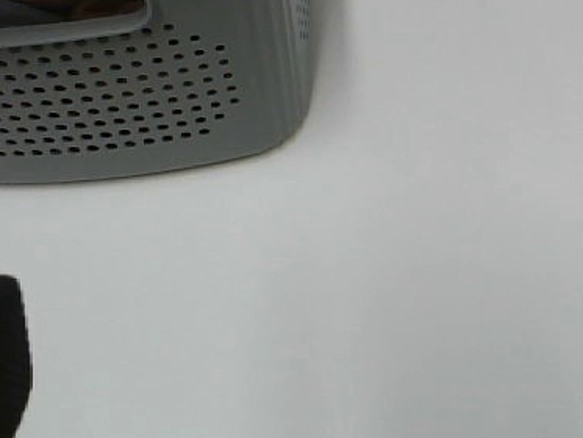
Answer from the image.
<question>The spot at pixel (310,349) to the grey perforated basket @ (69,96), how far (centimeters)? No need to be exact. Format: JSON</question>
<answer>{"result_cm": 17}</answer>
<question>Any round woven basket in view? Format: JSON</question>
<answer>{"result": false}</answer>
<question>Estimate the true distance between the spot at pixel (574,348) and the spot at pixel (346,10). Report lengths in centimeters. No need to be exact. Format: JSON</question>
<answer>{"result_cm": 27}</answer>
